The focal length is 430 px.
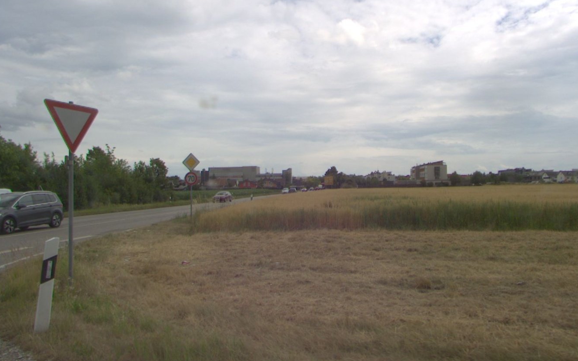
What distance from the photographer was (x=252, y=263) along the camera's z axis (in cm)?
862

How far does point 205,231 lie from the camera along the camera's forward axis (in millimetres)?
15791

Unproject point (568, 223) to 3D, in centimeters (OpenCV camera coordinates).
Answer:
(1037, 153, 1530)

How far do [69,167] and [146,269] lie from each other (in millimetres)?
41450

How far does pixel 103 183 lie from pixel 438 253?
163ft

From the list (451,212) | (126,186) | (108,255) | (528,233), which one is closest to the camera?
(108,255)

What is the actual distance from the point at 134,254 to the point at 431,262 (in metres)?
6.82

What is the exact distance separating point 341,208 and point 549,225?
25.0 feet

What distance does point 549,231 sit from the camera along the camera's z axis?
46.5 ft

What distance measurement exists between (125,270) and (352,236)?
732 centimetres

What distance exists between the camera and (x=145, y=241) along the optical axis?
1243 cm

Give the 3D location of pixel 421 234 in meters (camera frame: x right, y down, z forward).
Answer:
(4.36, 1.71, 13.73)

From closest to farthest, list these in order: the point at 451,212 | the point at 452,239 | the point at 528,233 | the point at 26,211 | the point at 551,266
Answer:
the point at 551,266, the point at 452,239, the point at 528,233, the point at 451,212, the point at 26,211

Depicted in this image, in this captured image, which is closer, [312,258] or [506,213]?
[312,258]

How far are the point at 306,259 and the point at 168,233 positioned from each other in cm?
727

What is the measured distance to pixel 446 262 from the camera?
918cm

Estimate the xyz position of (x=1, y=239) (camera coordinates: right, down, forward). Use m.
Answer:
(-9.25, 1.85, 14.25)

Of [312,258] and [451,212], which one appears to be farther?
[451,212]

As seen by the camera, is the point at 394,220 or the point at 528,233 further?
the point at 394,220

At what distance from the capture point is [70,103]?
22.2 feet

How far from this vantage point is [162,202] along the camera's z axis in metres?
52.7

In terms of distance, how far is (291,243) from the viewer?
39.7 ft

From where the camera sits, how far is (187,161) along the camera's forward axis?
65.6 ft
